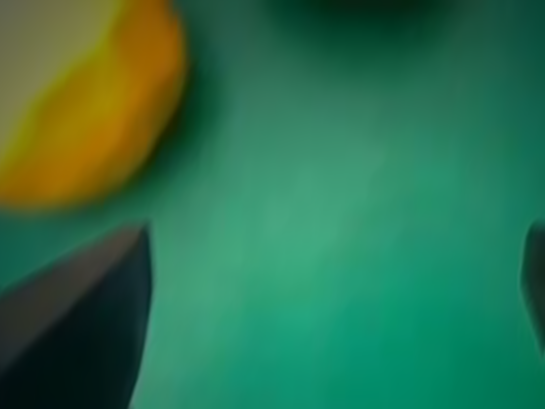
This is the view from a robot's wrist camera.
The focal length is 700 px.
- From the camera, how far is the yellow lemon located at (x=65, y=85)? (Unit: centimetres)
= 16
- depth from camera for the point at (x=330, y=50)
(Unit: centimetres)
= 20
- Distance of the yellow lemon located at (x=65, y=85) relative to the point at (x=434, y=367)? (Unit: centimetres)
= 11
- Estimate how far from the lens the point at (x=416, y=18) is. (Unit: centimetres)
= 20
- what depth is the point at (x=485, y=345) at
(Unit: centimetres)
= 18
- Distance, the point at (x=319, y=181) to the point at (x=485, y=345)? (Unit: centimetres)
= 6
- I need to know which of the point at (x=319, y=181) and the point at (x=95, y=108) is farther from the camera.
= point at (x=319, y=181)
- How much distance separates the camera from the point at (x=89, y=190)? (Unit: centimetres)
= 17
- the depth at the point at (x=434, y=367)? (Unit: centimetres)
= 18
